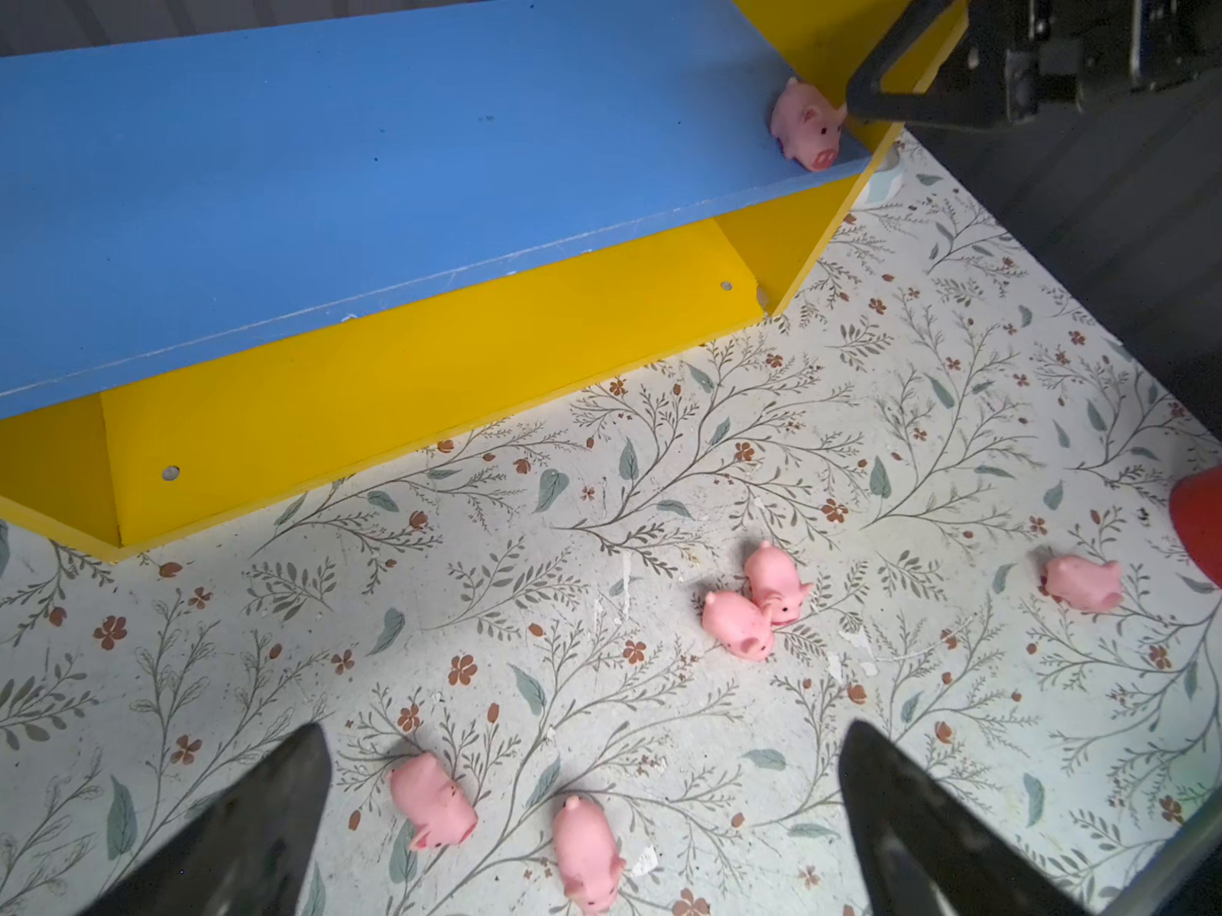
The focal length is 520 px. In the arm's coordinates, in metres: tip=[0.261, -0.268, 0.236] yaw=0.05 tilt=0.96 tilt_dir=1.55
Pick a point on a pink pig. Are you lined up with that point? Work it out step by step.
Pink pig: pixel (432, 804)
Spot straight below the gripper: (537, 753)
Offset right in the image: about -0.051 m
Offset up in the image: about -0.019 m
Image right, in the arm's axes = (cos(yaw), sin(yaw)) = (cos(0.05), sin(0.05)) = (0.999, 0.050)
Image up, in the arm's axes = (-sin(yaw), cos(yaw)) = (-0.050, 0.999)
Move = offset right * image right + offset up * image up = -0.051 * (0.999, 0.050) + (-0.019) * (-0.050, 0.999) = (-0.050, -0.022) m
Goal = tip + move = (0.261, -0.268) + (-0.050, -0.022) = (0.211, -0.290) m
Length of the move = sqrt((-0.050)^2 + (-0.022)^2) = 0.055 m
Lined up (within 0.02 m)? 0.055 >= 0.02, so no
